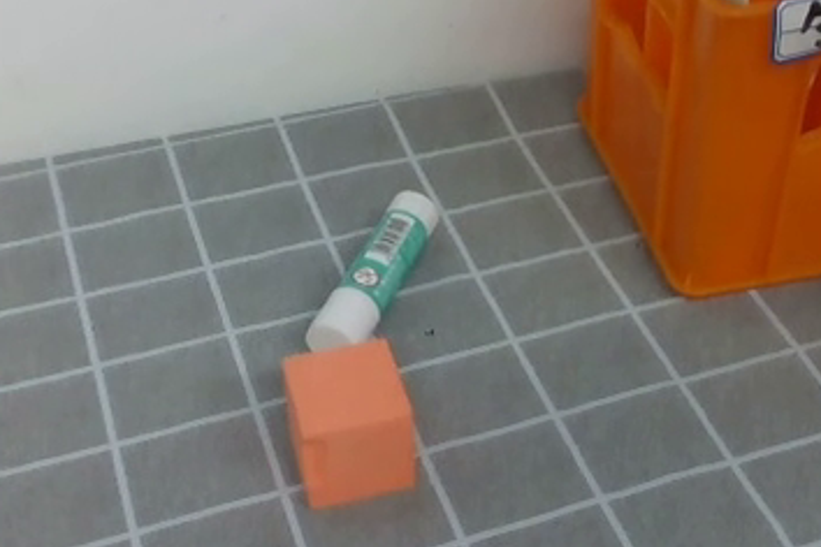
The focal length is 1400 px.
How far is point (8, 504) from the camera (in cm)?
46.8
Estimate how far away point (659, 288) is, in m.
0.56
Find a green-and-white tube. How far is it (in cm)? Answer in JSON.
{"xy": [349, 318], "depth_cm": 51.7}
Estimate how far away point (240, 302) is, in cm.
54.5
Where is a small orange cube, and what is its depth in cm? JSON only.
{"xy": [349, 399], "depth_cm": 45.6}
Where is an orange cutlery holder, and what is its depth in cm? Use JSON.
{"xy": [759, 172], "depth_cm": 51.0}
